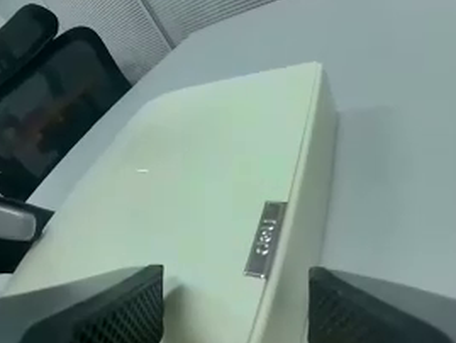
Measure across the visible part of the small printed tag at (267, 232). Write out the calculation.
Real size: about 3.2 cm
Edge pixels: (254, 278), (276, 203)
Size in pixels = sqrt((276 - 254)^2 + (278 - 203)^2) = 78 px
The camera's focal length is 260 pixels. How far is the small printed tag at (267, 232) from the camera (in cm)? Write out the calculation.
Depth = focal length * real size / size in pixels = 260 * 3.2 / 78 = 10.7 cm
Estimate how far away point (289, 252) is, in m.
0.101
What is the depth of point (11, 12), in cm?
177.5
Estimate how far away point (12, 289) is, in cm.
13.0
